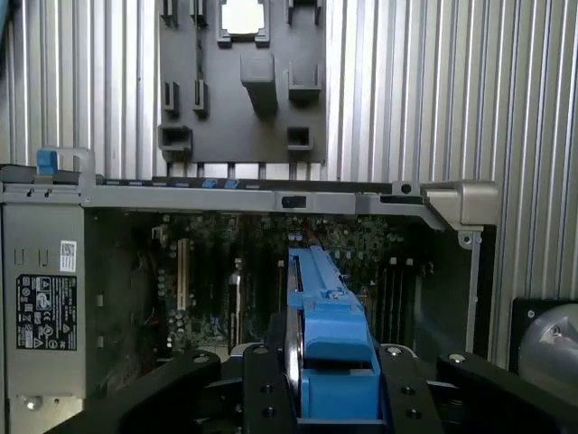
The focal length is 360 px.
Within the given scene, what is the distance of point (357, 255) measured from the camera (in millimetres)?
438

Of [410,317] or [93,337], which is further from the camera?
[410,317]

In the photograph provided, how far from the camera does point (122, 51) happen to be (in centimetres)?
44.2

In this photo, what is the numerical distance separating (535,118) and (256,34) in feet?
1.212

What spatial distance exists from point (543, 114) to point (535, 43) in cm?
8.9

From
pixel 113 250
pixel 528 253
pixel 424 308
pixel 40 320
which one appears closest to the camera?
pixel 40 320

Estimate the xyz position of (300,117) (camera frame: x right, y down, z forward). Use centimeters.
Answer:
(1.3, -12.9, 44.7)

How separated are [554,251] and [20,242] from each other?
603mm

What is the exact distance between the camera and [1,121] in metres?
0.445

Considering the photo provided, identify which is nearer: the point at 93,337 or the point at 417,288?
the point at 93,337

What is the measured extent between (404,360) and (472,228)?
222 millimetres

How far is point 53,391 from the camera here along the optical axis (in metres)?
0.299

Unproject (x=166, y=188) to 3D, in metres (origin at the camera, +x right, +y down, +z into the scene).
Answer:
(-0.098, -0.026, 0.285)

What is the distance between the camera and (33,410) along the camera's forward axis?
0.300m

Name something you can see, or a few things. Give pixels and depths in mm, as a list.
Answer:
- blue bracket [330,338]: 104 mm

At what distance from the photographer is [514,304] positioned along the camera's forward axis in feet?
1.556

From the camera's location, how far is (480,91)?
45.4 centimetres

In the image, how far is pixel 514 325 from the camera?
477mm
